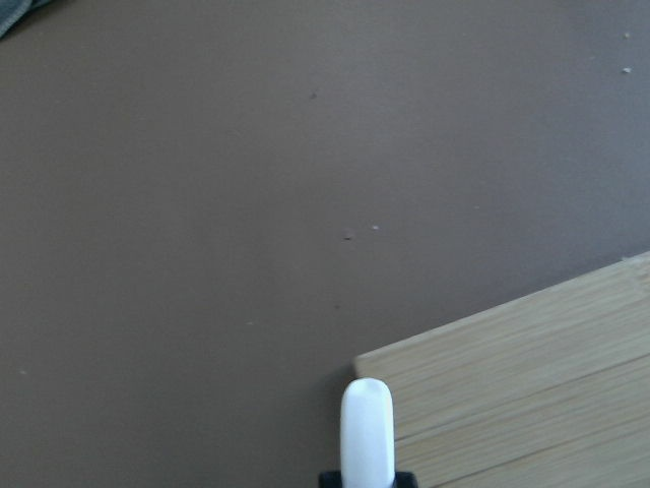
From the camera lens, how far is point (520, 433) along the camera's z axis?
204mm

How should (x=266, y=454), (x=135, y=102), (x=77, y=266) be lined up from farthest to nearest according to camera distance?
1. (x=135, y=102)
2. (x=77, y=266)
3. (x=266, y=454)

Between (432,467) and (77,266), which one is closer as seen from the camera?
(432,467)

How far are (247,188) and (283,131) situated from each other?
0.138 ft

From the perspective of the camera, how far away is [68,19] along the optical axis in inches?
13.64

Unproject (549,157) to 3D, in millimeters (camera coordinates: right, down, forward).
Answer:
(122, -46, 255)

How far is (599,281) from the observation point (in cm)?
21.7

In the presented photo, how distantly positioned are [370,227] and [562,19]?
17.0cm

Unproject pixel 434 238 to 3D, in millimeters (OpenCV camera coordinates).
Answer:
(58, -2, 254)

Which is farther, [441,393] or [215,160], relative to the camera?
[215,160]

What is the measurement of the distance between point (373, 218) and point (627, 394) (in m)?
0.144

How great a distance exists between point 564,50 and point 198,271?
0.248m

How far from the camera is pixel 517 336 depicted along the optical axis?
0.216 m

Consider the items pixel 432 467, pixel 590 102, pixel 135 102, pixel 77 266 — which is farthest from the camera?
pixel 135 102

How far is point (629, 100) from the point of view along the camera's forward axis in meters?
0.257

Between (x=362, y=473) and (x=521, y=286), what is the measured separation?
14.2 centimetres

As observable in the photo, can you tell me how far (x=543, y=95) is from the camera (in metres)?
0.266

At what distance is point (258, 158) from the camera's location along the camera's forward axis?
11.28 inches

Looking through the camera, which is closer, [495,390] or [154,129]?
[495,390]

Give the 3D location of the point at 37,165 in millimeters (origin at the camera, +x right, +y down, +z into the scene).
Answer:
(-194, -52, 314)

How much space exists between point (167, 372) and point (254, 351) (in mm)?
51

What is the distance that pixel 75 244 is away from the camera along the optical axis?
0.955 ft

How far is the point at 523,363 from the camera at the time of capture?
0.212m
